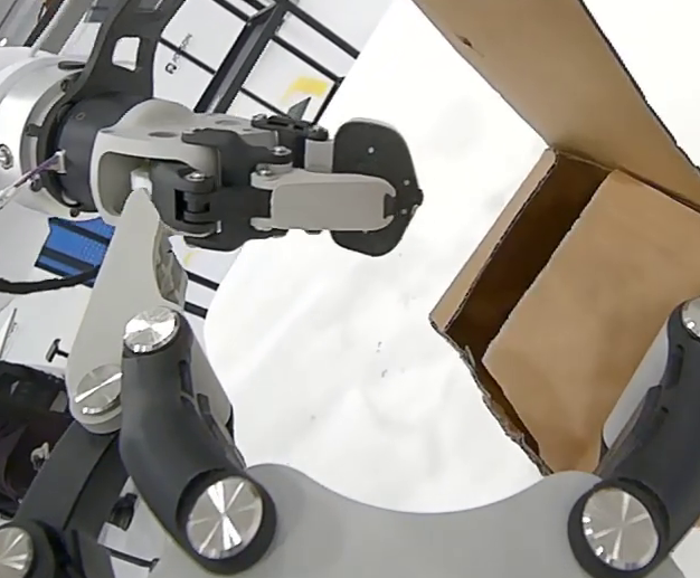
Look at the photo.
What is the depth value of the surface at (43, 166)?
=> Approximately 234 mm.
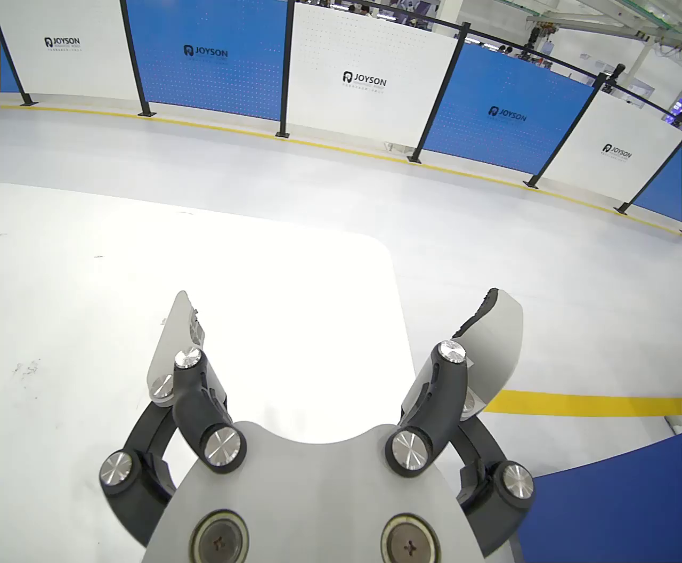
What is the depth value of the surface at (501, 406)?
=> Approximately 1046 mm.
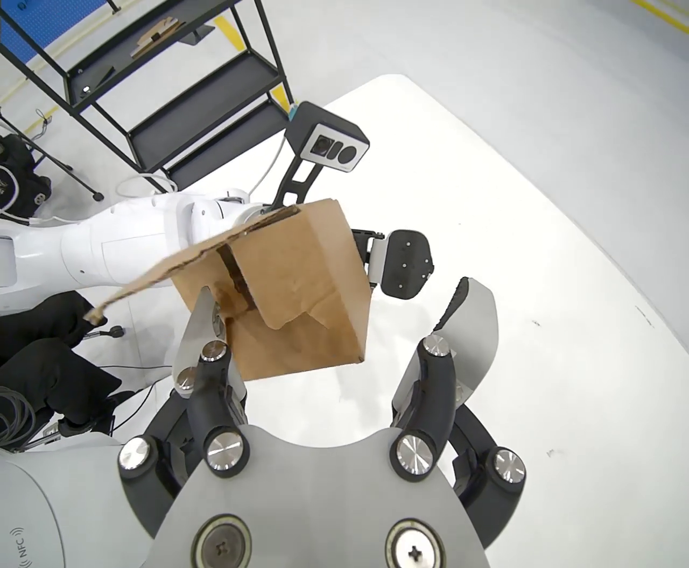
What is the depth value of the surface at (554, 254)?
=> Approximately 357 mm.
